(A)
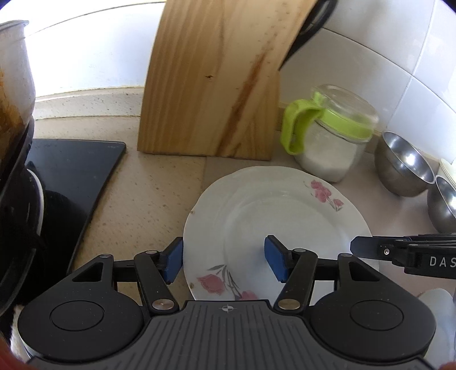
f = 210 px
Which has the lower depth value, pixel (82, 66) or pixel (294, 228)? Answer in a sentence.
Measured from the camera, the closer of pixel (82, 66) and pixel (294, 228) is pixel (294, 228).
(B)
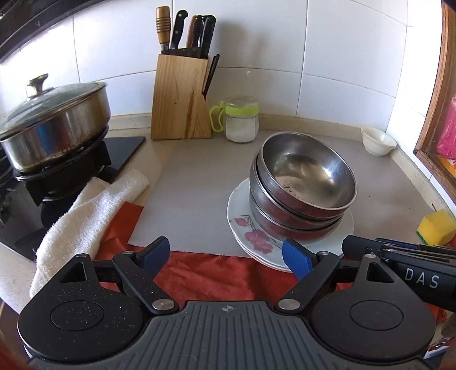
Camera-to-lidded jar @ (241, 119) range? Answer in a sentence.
The distance between the camera and the lidded jar @ (241, 119) comes out to 45.1 centimeters.
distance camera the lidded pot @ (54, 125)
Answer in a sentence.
Along the camera's viewing axis, the lidded pot @ (54, 125) is 24.3 centimeters out.
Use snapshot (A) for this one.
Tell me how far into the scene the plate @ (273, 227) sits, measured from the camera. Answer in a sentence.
The distance between the lens and the plate @ (273, 227) is 16.9 centimeters.
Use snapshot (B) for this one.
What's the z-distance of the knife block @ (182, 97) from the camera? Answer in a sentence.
Along the camera's viewing axis, the knife block @ (182, 97) is 44.0 centimeters out.
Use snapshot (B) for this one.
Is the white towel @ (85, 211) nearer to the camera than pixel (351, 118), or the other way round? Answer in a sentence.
Looking at pixel (351, 118) and the white towel @ (85, 211), what sits nearer the lens is the white towel @ (85, 211).
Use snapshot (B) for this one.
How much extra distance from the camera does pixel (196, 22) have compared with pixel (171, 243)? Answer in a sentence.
Relative to pixel (171, 243), pixel (196, 22) is further back by 7.3 centimeters.
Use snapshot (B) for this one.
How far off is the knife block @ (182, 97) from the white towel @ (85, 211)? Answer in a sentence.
The estimated distance from the knife block @ (182, 97) to the white towel @ (85, 211) is 31.6 centimeters.
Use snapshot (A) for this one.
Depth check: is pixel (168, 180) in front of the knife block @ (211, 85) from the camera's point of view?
no
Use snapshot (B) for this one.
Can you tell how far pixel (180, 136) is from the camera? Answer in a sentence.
Judging by eye, pixel (180, 136) is 50.5 centimeters from the camera.
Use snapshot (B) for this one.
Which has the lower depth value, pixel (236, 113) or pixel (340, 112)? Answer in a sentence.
Out of pixel (236, 113) and pixel (340, 112), closest to the camera is pixel (236, 113).
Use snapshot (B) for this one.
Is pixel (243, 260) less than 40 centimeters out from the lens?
yes
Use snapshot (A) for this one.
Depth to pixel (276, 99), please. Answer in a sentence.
Pixel (276, 99) appears at a camera distance of 18.8 centimeters.
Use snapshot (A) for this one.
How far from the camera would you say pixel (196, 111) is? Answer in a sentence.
Measured from the camera, pixel (196, 111) is 19.4 centimeters away.
